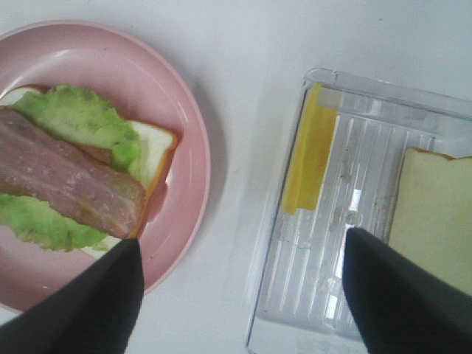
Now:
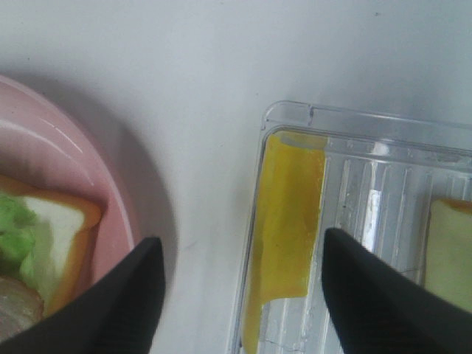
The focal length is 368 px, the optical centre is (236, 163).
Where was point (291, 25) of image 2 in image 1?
[320, 21]
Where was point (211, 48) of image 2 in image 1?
[263, 31]
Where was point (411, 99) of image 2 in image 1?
[398, 80]
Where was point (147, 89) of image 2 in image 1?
[215, 57]
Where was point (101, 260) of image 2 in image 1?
[174, 174]
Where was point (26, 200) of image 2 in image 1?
[133, 123]
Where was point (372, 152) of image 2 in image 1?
[369, 112]
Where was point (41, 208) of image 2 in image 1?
[142, 130]
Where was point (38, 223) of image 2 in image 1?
[140, 140]
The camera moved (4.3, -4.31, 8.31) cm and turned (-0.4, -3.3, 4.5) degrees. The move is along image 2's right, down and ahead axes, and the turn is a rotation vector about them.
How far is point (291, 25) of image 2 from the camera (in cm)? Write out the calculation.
Same point in image 1: (320, 21)
Lens distortion: small
Without the rotation = (320, 21) rotated by (0.4, 3.3, -4.5) degrees = (331, 9)
Parallax in x = 331 − 291 = 40 px
Pixels from centre = 331 − 236 = 95 px
Depth = (focal length × move right − pixels from centre × move ahead) / parallax = (368 × 4.3 − 95 × 8.31) / 40 = (1582.4 − 789.45) / 40 = 792.95 / 40 = 19.8 cm
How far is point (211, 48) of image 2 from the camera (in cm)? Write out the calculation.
Same point in image 1: (263, 31)
Lens distortion: small
Without the rotation = (263, 31) rotated by (0.4, 3.3, -4.5) degrees = (274, 25)
Parallax in x = 274 − 211 = 63 px
Pixels from centre = 274 − 236 = 38 px
Depth = (focal length × move right − pixels from centre × move ahead) / parallax = (368 × 4.3 − 38 × 8.31) / 63 = (1582.4 − 315.78) / 63 = 1266.62 / 63 = 20.1 cm
